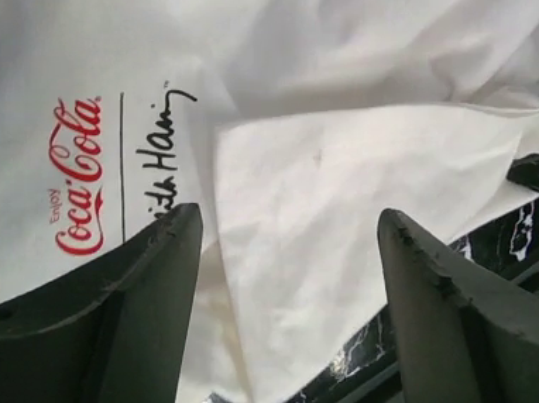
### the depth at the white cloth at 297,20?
19.6 cm

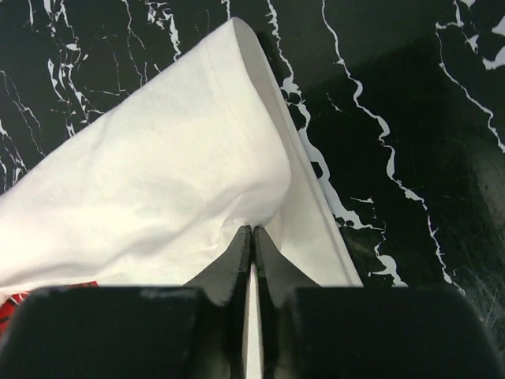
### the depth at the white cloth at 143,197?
21.3 cm

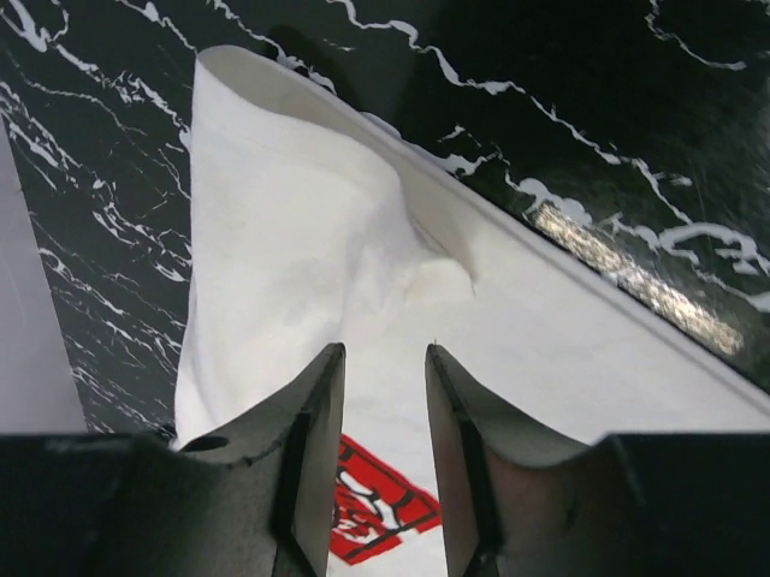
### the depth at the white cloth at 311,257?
23.8 cm

